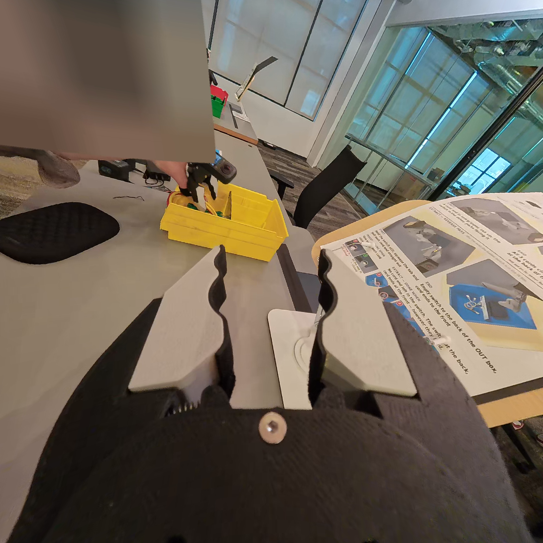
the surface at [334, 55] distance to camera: 4.2 meters.
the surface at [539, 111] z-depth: 3.5 meters.
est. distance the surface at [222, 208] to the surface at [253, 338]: 0.4 meters.
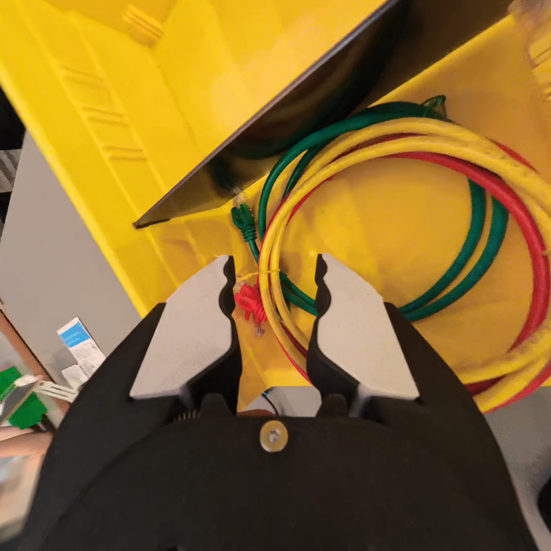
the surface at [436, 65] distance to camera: 0.1 meters.
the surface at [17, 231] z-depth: 0.6 meters.
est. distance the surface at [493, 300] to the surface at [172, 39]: 0.3 meters.
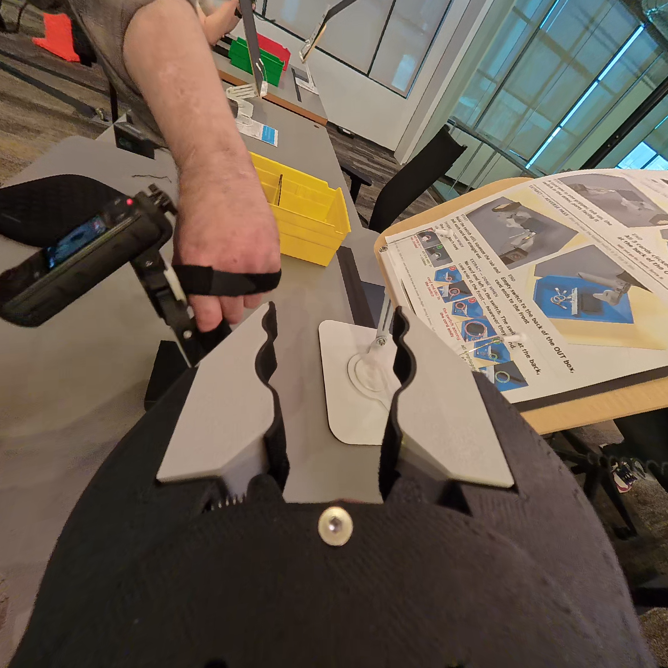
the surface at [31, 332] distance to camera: 0.3 meters.
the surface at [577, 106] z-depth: 4.8 meters.
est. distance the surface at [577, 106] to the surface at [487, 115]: 1.5 meters.
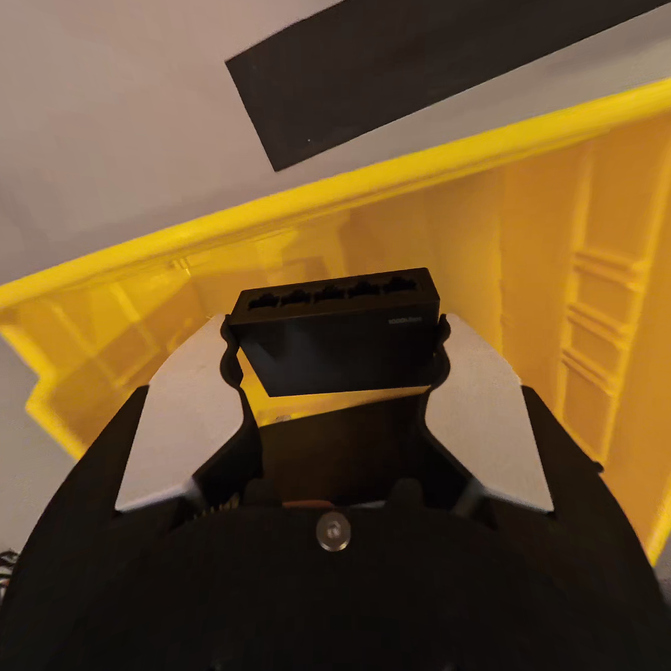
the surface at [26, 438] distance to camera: 0.3 meters.
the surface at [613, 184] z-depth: 0.1 meters.
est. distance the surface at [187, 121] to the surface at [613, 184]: 0.2 meters.
